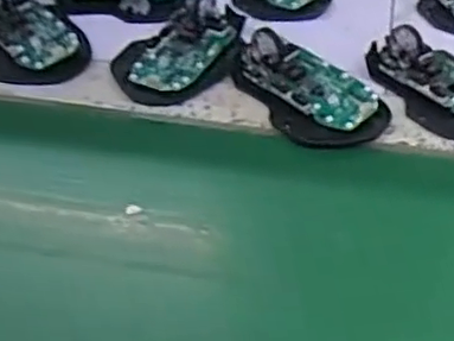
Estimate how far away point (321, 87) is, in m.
0.462
